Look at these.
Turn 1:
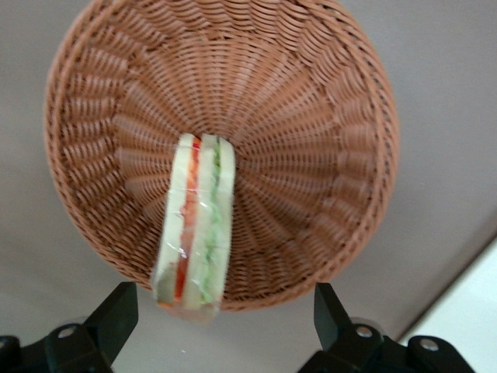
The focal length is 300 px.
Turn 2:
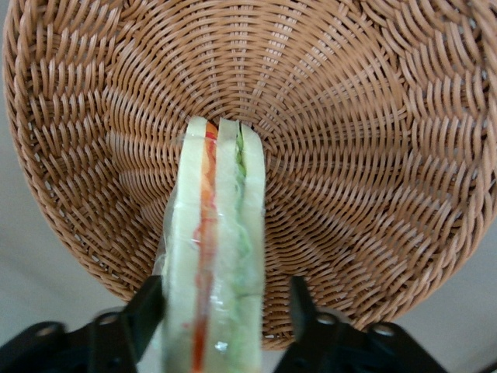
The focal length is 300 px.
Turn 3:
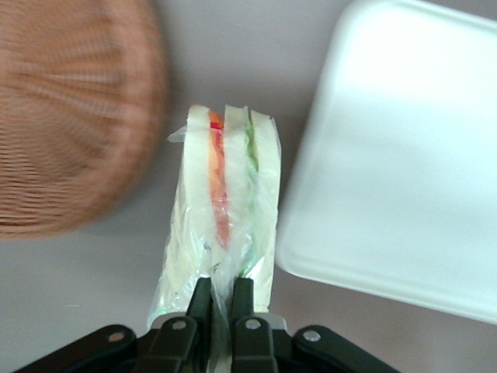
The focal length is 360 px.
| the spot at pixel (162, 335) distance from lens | 111 millimeters. |
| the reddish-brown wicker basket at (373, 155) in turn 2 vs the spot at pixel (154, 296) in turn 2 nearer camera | The spot at pixel (154, 296) in turn 2. |
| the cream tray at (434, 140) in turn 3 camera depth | 307 millimeters. |
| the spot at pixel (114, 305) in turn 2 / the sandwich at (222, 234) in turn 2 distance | 232 millimeters. |
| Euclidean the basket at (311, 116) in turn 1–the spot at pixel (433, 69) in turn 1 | 106 millimeters. |
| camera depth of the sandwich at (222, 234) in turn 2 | 161 millimeters. |
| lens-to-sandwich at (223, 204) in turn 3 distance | 148 millimeters. |
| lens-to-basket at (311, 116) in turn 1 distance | 267 millimeters. |
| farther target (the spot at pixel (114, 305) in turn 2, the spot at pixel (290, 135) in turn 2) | The spot at pixel (114, 305) in turn 2. |
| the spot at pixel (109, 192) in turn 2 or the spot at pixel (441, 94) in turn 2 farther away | The spot at pixel (109, 192) in turn 2. |
